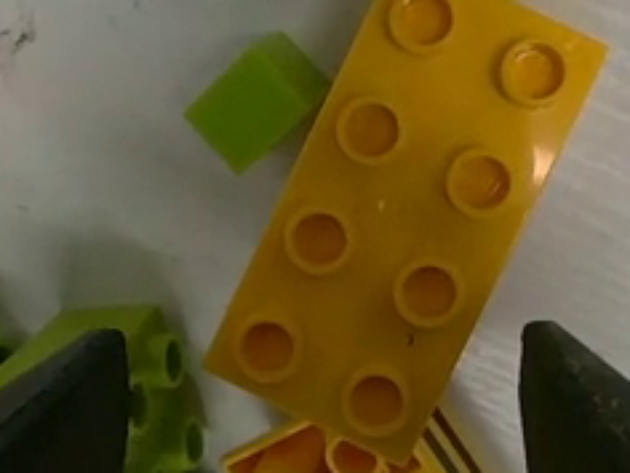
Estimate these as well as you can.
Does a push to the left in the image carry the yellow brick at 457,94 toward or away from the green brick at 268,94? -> Toward.
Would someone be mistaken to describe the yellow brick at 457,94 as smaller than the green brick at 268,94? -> Yes.
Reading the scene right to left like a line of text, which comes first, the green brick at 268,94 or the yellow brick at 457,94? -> The yellow brick.
